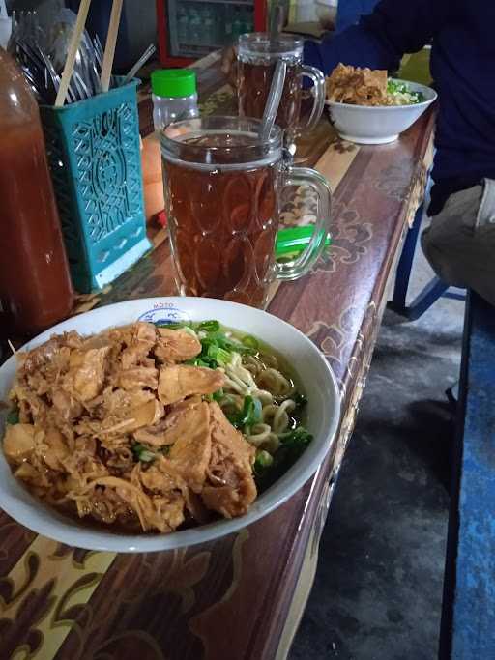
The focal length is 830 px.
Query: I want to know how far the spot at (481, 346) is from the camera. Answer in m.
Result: 0.803
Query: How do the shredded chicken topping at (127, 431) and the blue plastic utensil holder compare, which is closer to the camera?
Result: shredded chicken topping
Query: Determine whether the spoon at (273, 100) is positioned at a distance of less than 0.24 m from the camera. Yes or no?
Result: no
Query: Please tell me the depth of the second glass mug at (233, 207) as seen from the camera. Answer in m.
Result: 0.549
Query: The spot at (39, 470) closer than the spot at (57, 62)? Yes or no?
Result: yes
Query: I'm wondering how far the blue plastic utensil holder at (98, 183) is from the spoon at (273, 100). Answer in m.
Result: 0.135
